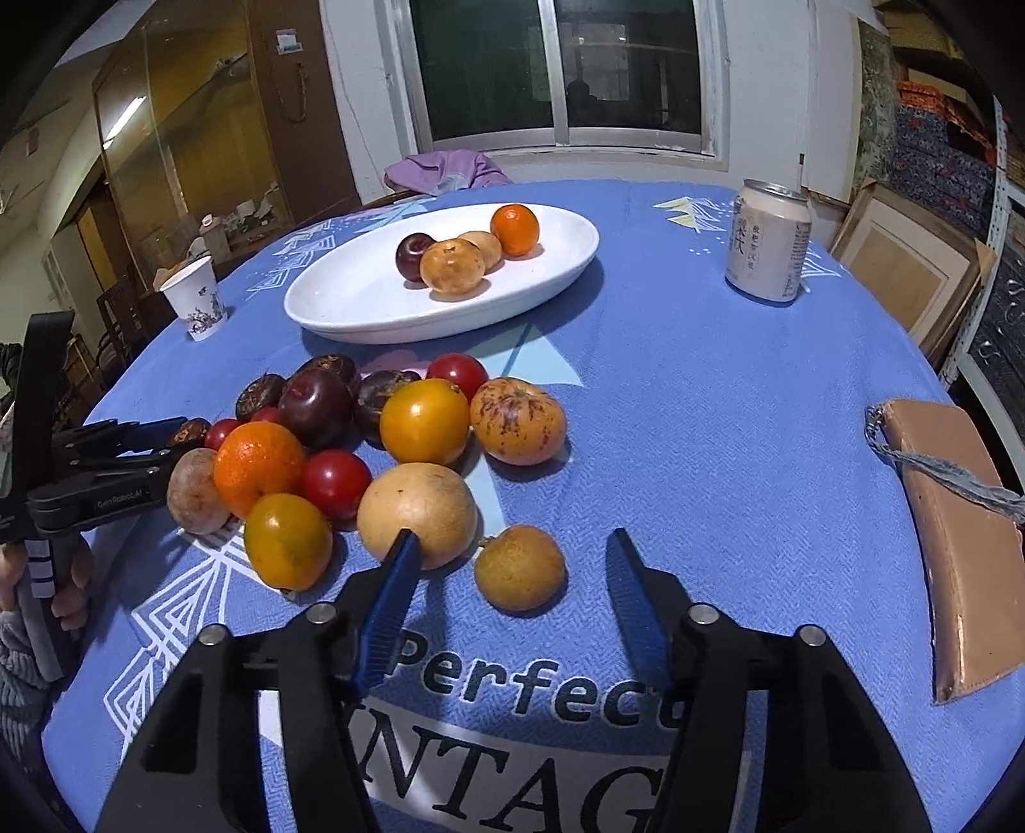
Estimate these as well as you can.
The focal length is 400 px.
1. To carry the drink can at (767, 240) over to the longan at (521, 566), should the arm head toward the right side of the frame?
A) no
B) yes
A
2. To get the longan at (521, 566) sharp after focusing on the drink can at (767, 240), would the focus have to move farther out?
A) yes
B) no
B
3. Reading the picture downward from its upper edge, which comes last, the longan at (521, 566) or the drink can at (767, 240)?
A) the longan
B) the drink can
A
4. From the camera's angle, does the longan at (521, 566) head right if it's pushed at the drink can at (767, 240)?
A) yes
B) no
A
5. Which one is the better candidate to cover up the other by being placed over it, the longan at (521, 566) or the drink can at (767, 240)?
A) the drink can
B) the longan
A
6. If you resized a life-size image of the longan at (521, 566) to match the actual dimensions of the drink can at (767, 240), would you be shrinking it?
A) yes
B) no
B
